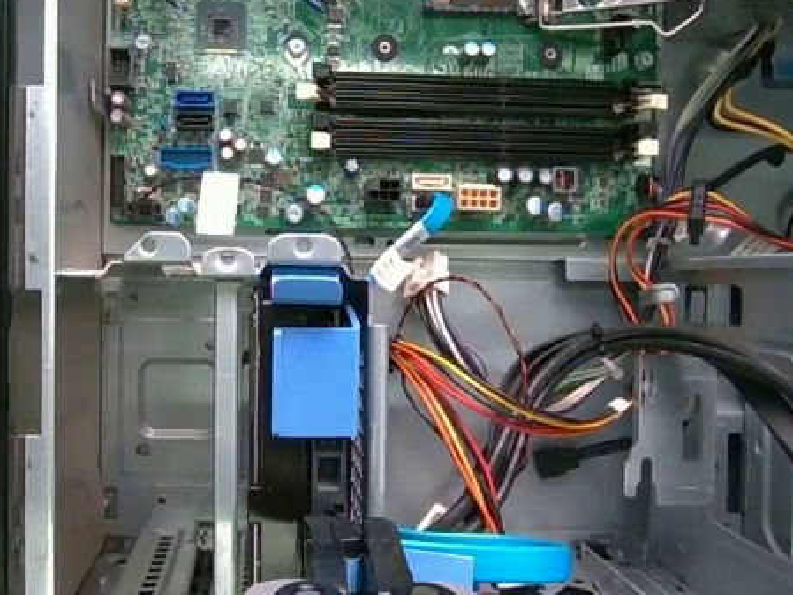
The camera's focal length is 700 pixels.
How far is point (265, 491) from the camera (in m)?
0.17
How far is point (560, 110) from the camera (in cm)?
30.4
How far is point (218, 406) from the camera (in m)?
0.17
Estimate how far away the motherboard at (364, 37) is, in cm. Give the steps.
True size ≈ 24.2 cm
Endpoints: (109, 34), (656, 41)
Size in the image = √((656 − 109)² + (41 − 34)²) = 547 px
Depth = focal length × true size ÷ size in the image = 700 × 24.2 ÷ 547 = 31.0 cm
